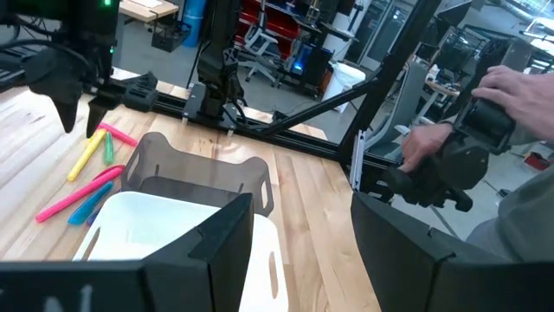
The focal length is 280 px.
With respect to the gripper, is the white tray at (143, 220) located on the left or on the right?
left
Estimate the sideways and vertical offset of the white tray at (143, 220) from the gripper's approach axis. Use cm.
left 17.5; down 12.9
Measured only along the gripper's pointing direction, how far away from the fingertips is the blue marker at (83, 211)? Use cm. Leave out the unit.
21.5
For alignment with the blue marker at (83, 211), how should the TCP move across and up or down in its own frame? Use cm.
left 26.3; down 13.1
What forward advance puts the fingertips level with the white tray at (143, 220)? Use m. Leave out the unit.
0.193
